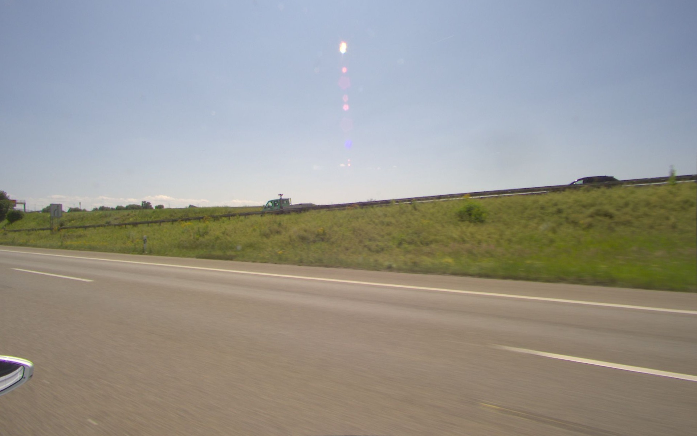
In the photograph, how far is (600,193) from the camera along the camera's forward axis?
808 inches

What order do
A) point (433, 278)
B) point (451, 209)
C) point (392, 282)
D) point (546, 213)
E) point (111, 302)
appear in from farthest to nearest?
point (451, 209)
point (546, 213)
point (433, 278)
point (392, 282)
point (111, 302)

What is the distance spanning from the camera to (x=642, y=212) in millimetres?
17058

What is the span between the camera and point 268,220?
29747mm

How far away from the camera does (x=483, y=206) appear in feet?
70.7

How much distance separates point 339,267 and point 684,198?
17.0 metres

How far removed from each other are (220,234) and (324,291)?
21.9m

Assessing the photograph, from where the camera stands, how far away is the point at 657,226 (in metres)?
16.0

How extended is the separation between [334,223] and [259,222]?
8011mm

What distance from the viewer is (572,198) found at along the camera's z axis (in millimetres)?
20297

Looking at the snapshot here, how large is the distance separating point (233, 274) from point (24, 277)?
6.22 metres

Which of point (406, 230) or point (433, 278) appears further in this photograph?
point (406, 230)

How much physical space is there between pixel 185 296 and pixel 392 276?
20.1 ft

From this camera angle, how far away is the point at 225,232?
29231mm

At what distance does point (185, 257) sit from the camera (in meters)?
18.9

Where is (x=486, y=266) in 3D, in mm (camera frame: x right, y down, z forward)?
(4622, 1345, 11918)

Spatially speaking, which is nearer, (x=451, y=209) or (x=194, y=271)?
(x=194, y=271)

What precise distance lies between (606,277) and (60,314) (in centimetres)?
1274

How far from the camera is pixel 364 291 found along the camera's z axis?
8.73m

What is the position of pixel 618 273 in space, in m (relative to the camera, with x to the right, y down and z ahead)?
(7.64, 1.32, 10.09)

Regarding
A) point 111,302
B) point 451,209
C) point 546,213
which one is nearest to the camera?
point 111,302

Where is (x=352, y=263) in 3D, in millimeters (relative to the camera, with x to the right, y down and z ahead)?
(140, 1560, 14760)

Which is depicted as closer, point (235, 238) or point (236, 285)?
point (236, 285)
